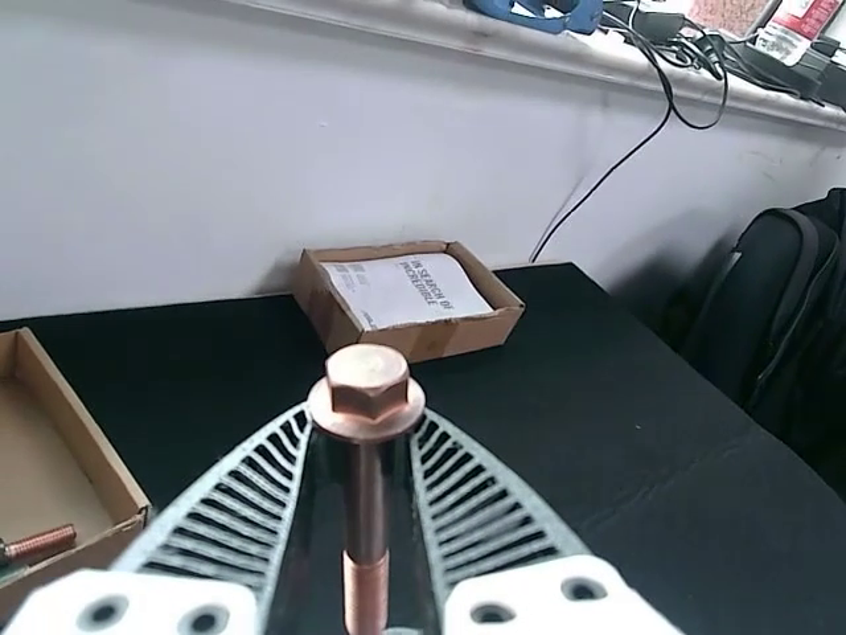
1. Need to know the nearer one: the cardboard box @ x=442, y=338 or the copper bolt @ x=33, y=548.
the copper bolt
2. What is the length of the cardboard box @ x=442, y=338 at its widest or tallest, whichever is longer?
approximately 197 mm
